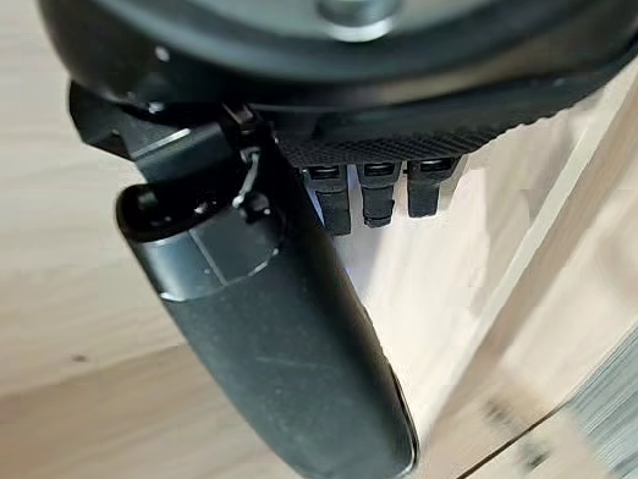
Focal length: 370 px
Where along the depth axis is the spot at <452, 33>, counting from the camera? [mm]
about 50 mm
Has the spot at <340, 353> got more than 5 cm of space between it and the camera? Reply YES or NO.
YES
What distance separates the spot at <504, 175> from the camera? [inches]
about 5.4 in
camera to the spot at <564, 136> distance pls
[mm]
about 117 mm
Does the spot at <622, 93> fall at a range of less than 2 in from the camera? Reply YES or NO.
NO
